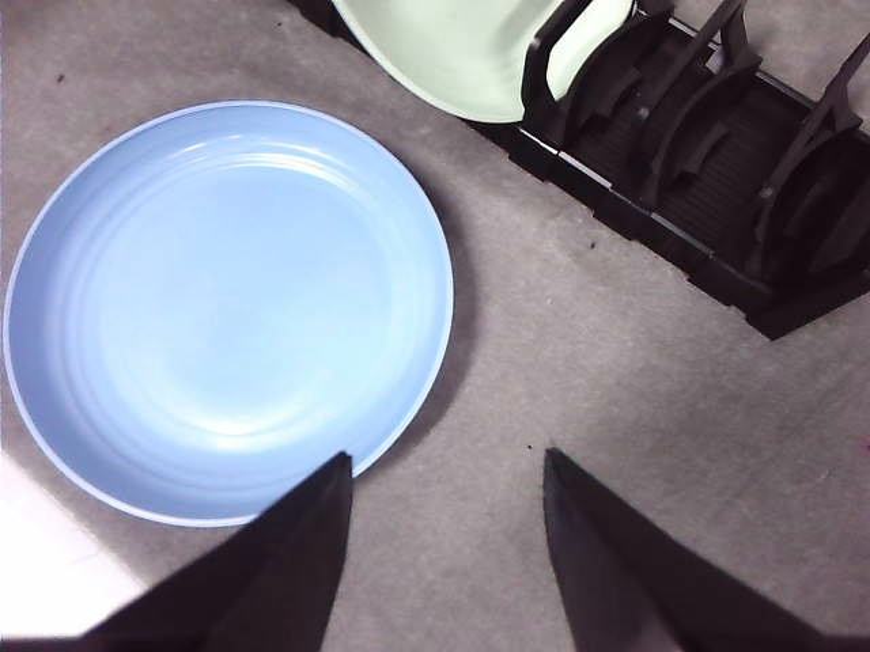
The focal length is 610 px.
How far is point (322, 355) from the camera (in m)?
0.291
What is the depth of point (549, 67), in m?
0.318
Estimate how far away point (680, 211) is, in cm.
30.5
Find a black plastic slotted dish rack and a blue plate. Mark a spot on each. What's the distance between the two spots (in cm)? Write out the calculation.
Black plastic slotted dish rack: pixel (689, 150), depth ≈ 31.2 cm
Blue plate: pixel (231, 295), depth ≈ 29.9 cm
Difference in the image plane ≈ 23.9 cm
Depth difference = 31.2 - 29.9 = 1.3 cm
Total distance = √(difference in the image plane² + depth difference²) = √(23.9² + 1.3²) = 23.9 cm
